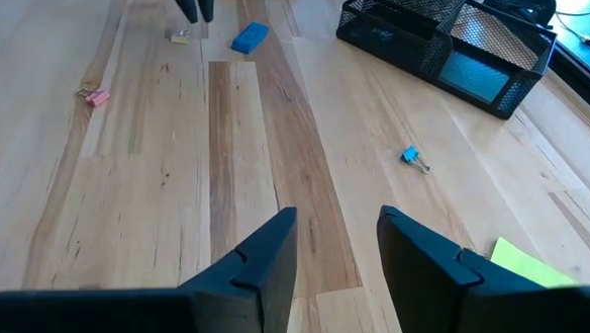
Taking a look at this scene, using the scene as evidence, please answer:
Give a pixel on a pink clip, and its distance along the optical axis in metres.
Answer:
[96, 96], 0.272 metres

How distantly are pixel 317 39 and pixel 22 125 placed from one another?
0.904ft

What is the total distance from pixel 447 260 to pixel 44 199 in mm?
236

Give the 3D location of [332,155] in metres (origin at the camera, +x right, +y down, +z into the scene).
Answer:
(0.030, -0.009, 0.260)

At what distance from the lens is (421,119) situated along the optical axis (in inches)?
11.80

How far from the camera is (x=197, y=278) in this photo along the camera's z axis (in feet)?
0.207

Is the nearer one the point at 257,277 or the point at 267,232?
the point at 257,277

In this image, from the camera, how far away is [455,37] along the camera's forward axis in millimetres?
381

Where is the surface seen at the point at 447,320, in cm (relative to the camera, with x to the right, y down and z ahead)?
(3.0, 3.0, 6.4)

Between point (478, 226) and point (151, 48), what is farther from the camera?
point (151, 48)

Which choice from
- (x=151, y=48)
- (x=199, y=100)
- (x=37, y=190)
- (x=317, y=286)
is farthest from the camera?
(x=151, y=48)

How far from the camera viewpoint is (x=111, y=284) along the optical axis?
0.184 m

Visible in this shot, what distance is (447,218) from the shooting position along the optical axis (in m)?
0.233

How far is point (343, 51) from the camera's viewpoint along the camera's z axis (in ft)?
1.173

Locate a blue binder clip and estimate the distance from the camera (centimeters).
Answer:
(412, 156), 26.2 centimeters

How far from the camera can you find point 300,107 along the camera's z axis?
0.957 ft

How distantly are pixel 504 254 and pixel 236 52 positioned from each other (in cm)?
29.1

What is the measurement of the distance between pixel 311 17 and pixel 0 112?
1.019 feet

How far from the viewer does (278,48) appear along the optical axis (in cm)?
34.7
